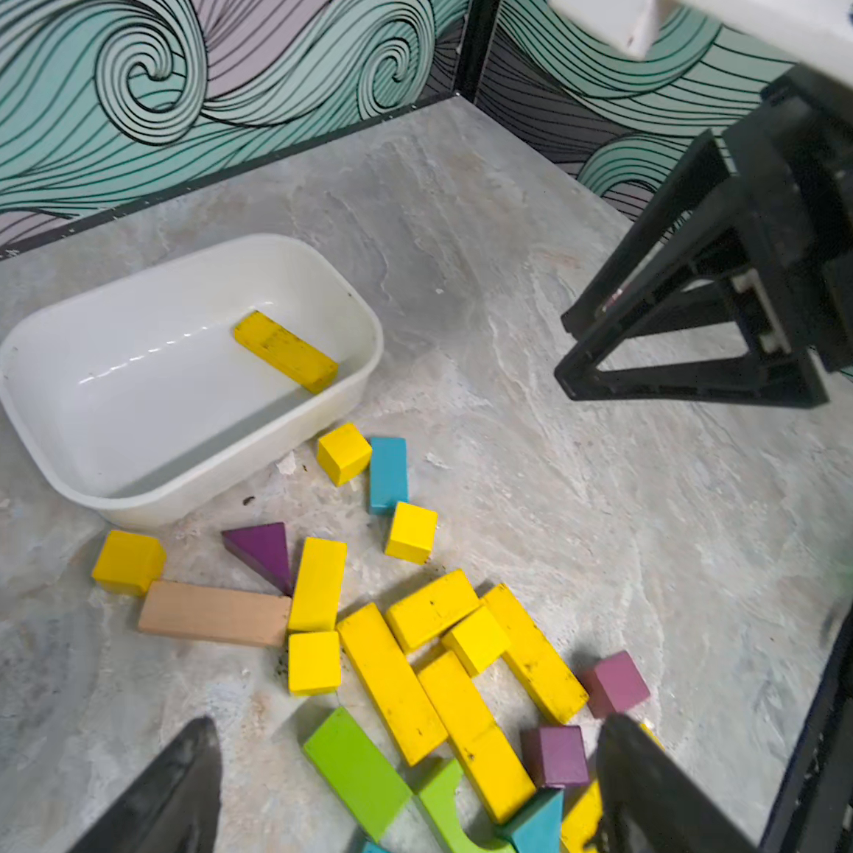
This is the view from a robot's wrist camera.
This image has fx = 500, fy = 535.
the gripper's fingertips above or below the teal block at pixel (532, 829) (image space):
Above
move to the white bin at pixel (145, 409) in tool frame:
Left: 20.5 cm, down: 6.0 cm and forward: 29.6 cm
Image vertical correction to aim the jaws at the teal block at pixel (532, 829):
Down
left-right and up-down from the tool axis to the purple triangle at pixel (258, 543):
Left: 9.9 cm and down: 11.1 cm
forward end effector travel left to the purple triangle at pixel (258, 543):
20.3 cm
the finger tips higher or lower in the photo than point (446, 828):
Higher
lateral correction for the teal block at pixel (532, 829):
Right: 6.9 cm
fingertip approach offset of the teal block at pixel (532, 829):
9.4 cm
